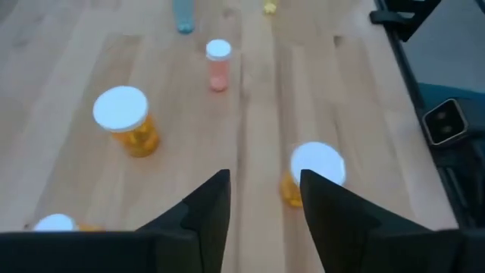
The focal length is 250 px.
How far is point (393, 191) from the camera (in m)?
0.265
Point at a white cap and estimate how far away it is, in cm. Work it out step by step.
Pixel: (120, 109)
Endpoints: (93, 109), (148, 109)
Size in the image = 148 - 93 = 55 px
Real size ≈ 4.6 cm
Depth = focal length × real size / size in the image = 250 × 4.6 / 55 = 20.9 cm
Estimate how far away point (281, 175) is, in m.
0.263
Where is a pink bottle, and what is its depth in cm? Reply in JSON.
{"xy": [217, 48], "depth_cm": 25.8}
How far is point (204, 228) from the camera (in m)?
0.064
